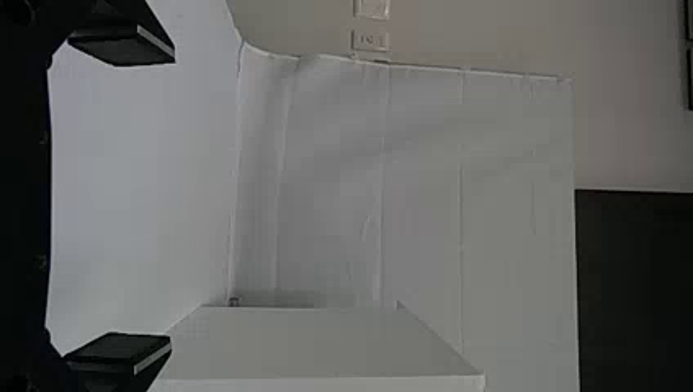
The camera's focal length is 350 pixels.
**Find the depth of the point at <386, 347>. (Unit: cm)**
47.5 cm

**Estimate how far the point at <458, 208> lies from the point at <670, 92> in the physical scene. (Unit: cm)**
97.2 cm

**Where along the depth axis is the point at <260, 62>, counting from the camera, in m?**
0.976 m

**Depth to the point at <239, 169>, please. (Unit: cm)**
94.5 cm

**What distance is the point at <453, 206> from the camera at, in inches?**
39.6 in

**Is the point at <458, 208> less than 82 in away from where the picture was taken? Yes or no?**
Yes

